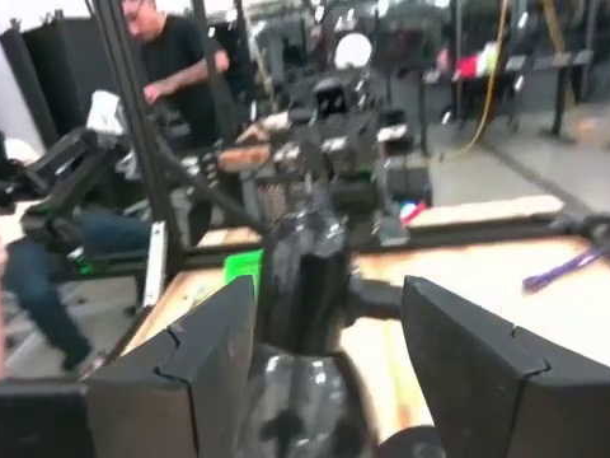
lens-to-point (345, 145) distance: 0.48 metres
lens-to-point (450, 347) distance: 0.08 metres
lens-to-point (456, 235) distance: 0.74 metres
